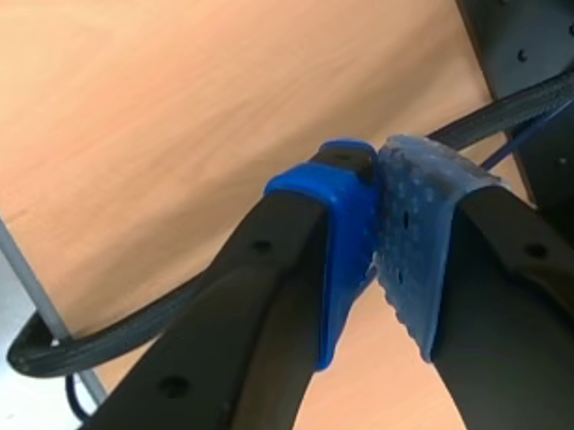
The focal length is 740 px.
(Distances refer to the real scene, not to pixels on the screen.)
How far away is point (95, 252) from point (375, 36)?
0.171 meters

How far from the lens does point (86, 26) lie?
0.327 m

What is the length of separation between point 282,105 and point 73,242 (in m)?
0.120

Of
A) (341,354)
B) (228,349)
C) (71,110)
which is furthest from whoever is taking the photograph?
(341,354)

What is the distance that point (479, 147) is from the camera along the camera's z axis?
0.371 meters

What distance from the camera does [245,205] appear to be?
1.195 feet

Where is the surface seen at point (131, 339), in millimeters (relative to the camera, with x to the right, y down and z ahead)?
(-72, 57, 348)

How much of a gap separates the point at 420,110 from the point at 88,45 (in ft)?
0.534

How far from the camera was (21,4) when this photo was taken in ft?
1.048

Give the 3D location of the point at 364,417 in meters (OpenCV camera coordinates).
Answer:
(0.043, 0.111, 0.415)

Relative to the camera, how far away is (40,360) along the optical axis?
0.367 meters

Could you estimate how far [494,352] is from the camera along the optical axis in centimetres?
9.5

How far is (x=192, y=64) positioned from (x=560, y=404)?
0.285 metres

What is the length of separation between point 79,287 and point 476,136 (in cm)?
20.3

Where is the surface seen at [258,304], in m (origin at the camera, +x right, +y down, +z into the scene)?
(-0.003, 0.010, 0.084)

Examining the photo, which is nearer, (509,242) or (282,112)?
(509,242)

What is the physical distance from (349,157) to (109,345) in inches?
9.92

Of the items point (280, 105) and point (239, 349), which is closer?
point (239, 349)

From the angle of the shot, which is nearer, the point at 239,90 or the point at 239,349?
the point at 239,349

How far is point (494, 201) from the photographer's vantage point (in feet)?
0.337

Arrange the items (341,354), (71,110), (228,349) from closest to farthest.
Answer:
1. (228,349)
2. (71,110)
3. (341,354)

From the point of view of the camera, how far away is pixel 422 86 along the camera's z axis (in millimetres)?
361

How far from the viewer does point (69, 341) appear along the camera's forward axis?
0.363 m
